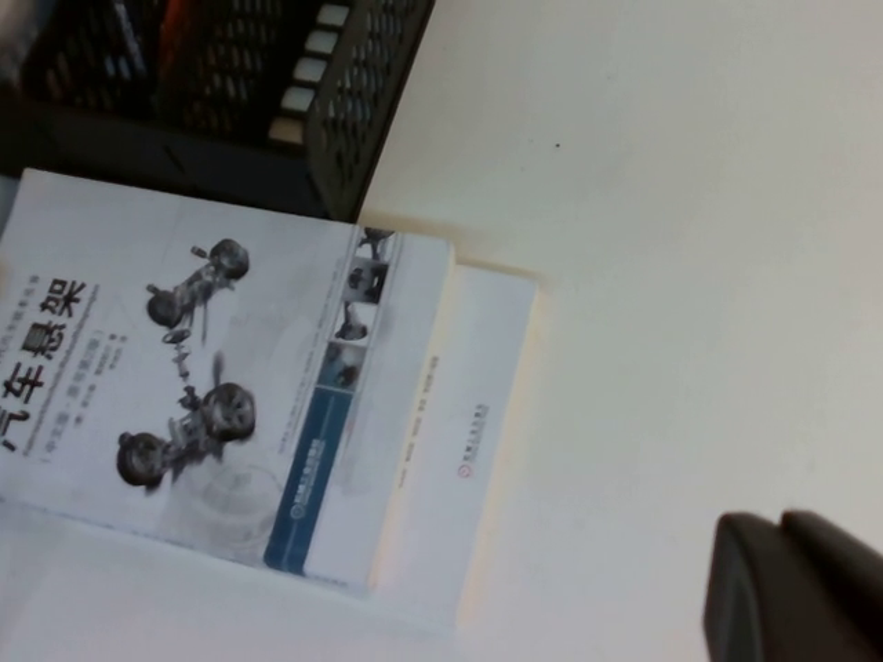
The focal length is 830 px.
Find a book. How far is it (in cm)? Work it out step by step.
Pixel: (215, 364)
Edges: (177, 544), (235, 206)
Span in pixels = √((235 − 177)² + (544 − 206)²) = 343 px
Actual span ≈ 18.7 cm
Depth = focal length × actual span ÷ span in pixels = 830 × 18.7 ÷ 343 = 45.3 cm
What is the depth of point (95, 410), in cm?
44.6
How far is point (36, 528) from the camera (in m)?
0.440
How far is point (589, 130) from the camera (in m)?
0.505
